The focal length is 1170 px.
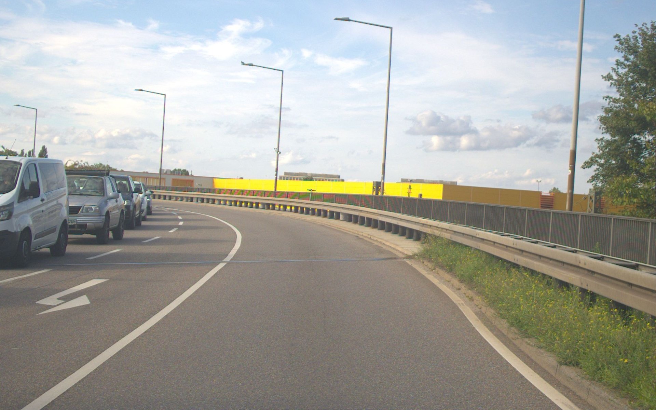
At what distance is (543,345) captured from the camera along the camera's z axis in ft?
34.0

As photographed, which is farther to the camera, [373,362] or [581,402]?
[373,362]

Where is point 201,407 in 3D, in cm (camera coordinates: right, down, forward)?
(-86, 142, 809)

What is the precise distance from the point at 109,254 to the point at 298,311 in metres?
10.5

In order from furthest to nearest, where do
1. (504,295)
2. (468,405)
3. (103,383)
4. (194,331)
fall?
(504,295)
(194,331)
(103,383)
(468,405)

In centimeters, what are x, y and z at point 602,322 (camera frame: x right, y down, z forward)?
(217, 94, 917)

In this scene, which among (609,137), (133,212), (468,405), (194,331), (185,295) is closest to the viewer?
(468,405)

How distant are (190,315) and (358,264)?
9.36m

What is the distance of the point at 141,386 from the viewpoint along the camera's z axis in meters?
8.71

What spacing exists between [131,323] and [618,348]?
19.4 feet

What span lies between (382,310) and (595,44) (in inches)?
586

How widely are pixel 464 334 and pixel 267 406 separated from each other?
14.8 ft

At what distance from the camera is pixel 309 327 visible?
1245 cm

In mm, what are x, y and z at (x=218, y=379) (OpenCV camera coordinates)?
(-842, 1390, 9164)

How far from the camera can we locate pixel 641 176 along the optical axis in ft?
92.3

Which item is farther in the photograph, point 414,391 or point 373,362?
point 373,362

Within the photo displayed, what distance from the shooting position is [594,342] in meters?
8.71

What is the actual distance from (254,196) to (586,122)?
40.9m

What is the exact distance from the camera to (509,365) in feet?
32.6

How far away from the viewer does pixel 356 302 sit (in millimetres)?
15234

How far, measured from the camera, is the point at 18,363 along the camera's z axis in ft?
32.5

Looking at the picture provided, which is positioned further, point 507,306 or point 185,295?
point 185,295

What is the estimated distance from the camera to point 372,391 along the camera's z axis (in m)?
8.70
